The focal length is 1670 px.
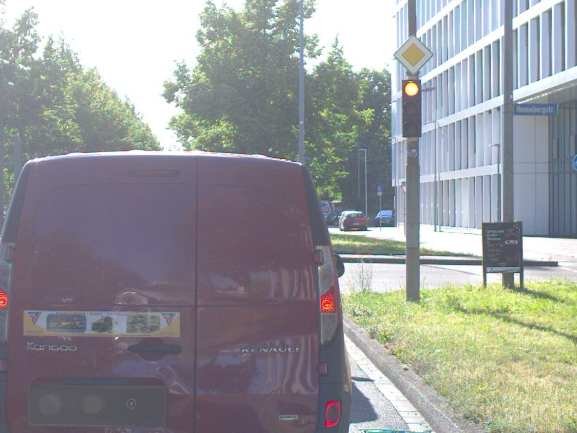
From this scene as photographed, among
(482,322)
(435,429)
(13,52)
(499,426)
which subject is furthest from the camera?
(13,52)

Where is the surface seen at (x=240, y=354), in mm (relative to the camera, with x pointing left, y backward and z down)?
(216, -7483, 614)

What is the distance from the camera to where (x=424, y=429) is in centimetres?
1190

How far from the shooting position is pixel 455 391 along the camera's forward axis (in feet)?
41.6

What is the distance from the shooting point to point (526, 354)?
15178 mm

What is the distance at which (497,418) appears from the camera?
1093 centimetres

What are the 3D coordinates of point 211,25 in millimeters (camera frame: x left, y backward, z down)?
(3223, -69799, -7954)

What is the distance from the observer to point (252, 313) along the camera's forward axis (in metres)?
7.48

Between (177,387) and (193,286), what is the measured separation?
1.57 ft

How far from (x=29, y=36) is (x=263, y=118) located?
1039 cm

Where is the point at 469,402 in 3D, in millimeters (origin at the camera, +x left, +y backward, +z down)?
(-1303, -12046, 1331)

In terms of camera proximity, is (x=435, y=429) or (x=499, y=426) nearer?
(x=499, y=426)

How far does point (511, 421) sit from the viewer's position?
429 inches

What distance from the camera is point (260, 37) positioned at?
66.1 m

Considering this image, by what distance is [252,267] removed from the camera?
748cm

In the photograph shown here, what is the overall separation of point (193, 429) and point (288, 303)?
0.71m

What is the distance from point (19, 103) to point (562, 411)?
58.0m

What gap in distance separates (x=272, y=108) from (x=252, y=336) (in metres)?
59.6

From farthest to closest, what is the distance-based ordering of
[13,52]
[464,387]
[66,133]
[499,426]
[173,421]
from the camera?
[66,133] → [13,52] → [464,387] → [499,426] → [173,421]

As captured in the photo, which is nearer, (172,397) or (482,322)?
(172,397)

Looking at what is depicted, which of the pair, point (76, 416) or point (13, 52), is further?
point (13, 52)

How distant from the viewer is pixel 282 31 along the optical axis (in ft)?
227

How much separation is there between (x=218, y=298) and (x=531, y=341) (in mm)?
10255
